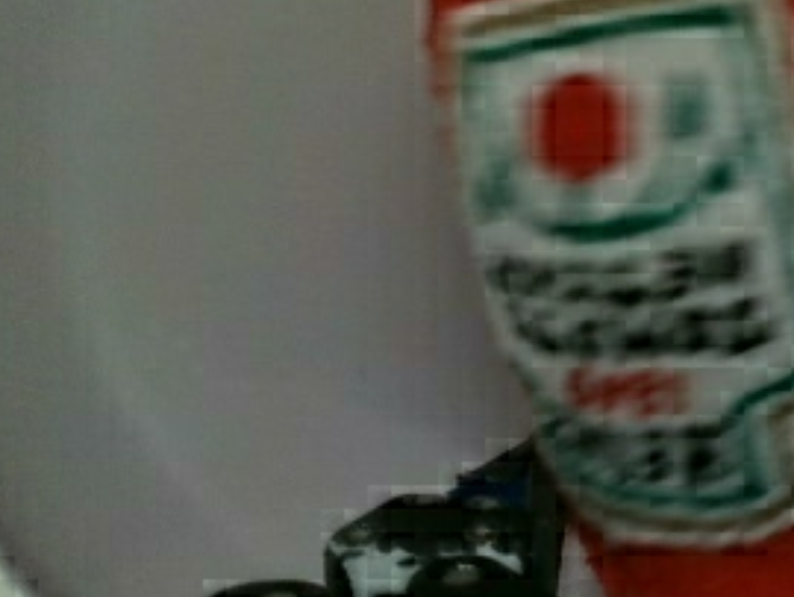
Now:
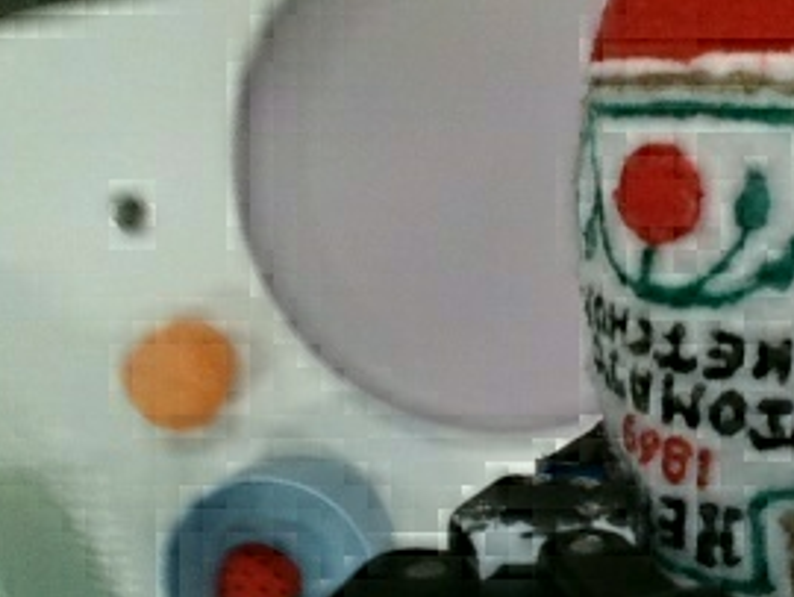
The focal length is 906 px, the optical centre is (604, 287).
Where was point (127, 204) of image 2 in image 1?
out of view
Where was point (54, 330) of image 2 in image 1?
out of view
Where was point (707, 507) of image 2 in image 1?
moved
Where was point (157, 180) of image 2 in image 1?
out of view
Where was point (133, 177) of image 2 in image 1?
out of view
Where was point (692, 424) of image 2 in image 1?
moved
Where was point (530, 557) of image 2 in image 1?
moved
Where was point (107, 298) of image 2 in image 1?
out of view
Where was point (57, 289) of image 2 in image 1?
out of view
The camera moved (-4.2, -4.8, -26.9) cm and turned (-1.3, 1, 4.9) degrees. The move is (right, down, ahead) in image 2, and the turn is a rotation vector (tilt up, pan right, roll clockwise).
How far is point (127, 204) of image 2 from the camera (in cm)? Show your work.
In image 1: out of view, so can't triangulate
Depth ~ 43.6 cm
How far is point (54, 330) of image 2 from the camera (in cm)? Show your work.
In image 1: out of view, so can't triangulate
Depth ~ 43.4 cm
